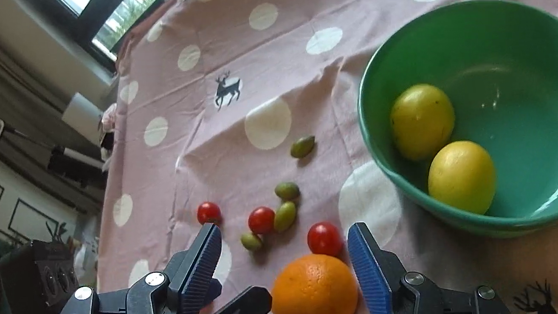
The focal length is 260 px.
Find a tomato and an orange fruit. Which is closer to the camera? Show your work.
Tomato: at (260, 221), depth: about 25.2 cm
Orange fruit: at (314, 293), depth: about 14.9 cm
Comparison: 14.9 < 25.2
Closer: orange fruit
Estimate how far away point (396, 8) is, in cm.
33.2
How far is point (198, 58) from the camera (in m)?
0.545
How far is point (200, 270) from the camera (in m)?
0.087
